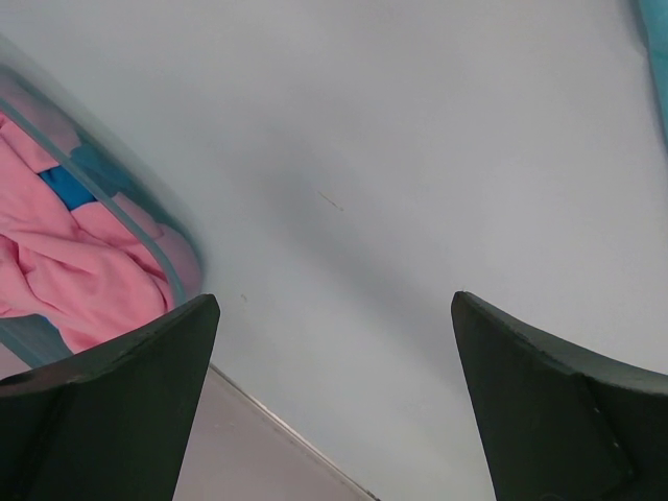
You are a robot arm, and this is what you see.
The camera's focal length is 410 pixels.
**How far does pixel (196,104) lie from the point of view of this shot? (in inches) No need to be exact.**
13 in

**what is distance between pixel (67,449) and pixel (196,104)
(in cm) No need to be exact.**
32 cm

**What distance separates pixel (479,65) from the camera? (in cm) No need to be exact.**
26 cm

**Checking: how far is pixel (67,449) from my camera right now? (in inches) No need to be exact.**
3 in

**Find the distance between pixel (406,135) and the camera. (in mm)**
295 mm

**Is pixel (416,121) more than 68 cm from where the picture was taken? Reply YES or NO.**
NO

